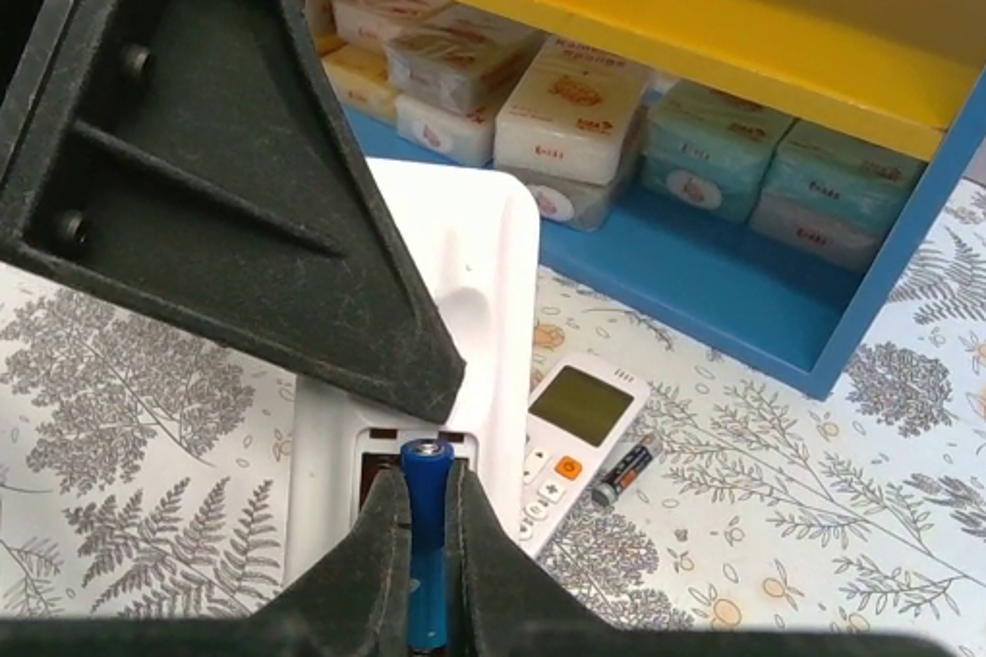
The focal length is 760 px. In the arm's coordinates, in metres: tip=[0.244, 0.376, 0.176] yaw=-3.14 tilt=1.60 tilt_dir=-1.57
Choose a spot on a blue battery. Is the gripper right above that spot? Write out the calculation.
Blue battery: pixel (424, 457)
Going straight down, the gripper lands at: (432, 490)
Error right in the image ≈ -0.001 m
Error up in the image ≈ -0.001 m
Image right, in the arm's axes = (cos(yaw), sin(yaw)) = (cos(-3.14), sin(-3.14)) = (-1.000, -0.002)
Image up, in the arm's axes = (-sin(yaw), cos(yaw)) = (0.002, -1.000)
Move = error right * image right + error up * image up = -0.001 * (-1.000, -0.002) + (-0.001) * (0.002, -1.000) = (0.001, 0.001) m
New position = tip + move = (0.244, 0.376) + (0.001, 0.001) = (0.245, 0.377) m
Length of the move = sqrt(0.001^2 + 0.001^2) = 0.001 m
Lined up (within 0.02 m)? 0.001 < 0.02, so yes
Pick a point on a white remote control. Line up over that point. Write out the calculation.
White remote control: pixel (586, 402)
Going straight down, the gripper lands at: (432, 490)
Error right in the image ≈ 0.068 m
Error up in the image ≈ 0.140 m
Image right, in the arm's axes = (cos(yaw), sin(yaw)) = (cos(-3.14), sin(-3.14)) = (-1.000, -0.002)
Image up, in the arm's axes = (-sin(yaw), cos(yaw)) = (0.002, -1.000)
Move = error right * image right + error up * image up = 0.068 * (-1.000, -0.002) + 0.140 * (0.002, -1.000) = (-0.068, -0.140) m
New position = tip + move = (0.244, 0.376) + (-0.068, -0.140) = (0.176, 0.236) m
Length of the move = sqrt((-0.068)^2 + (-0.140)^2) = 0.156 m
Lined up before moving (within 0.02 m)? 0.156 >= 0.02, so no
